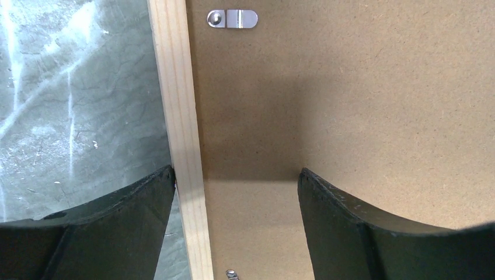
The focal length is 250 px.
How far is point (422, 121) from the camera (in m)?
0.14
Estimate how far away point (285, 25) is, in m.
0.12
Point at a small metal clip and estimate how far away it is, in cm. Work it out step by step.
Location: (241, 18)
Opposite edges: (206, 18), (257, 18)
Span in pixels = 257 − 206 = 51 px
Actual span ≈ 2.5 cm
Depth = focal length × actual span ÷ span in pixels = 250 × 2.5 ÷ 51 = 12.3 cm
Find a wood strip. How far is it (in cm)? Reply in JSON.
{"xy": [193, 202], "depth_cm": 15.3}
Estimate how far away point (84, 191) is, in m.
0.14
